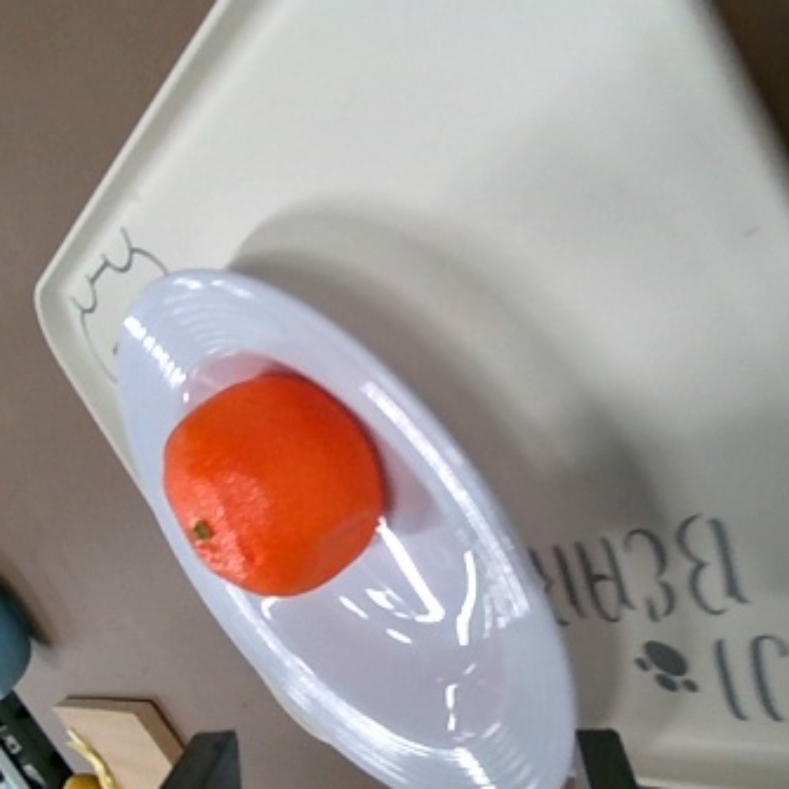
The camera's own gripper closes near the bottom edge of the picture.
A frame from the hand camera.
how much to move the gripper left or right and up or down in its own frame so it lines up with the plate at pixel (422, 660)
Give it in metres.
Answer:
left by 0.005 / down by 0.052
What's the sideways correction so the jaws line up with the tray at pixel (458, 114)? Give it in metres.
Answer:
right by 0.009
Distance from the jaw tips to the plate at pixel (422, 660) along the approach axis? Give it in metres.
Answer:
0.191
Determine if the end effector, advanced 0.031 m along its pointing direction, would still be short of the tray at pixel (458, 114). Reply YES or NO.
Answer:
YES
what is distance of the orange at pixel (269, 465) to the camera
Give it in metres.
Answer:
0.279
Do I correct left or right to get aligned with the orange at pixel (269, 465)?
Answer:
left
